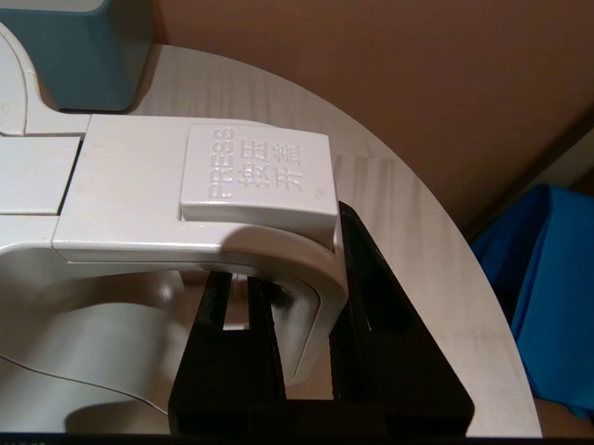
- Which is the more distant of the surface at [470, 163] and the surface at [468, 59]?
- The surface at [470, 163]
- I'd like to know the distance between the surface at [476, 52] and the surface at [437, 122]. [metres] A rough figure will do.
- 0.10 m
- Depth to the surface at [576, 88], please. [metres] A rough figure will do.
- 0.42 m
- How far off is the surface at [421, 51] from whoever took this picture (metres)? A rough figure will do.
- 0.38 m
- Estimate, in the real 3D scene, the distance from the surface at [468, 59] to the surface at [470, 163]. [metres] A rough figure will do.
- 0.17 m
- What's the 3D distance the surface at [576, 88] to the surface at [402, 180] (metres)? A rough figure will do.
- 0.26 m
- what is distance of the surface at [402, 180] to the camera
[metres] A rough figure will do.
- 0.29 m
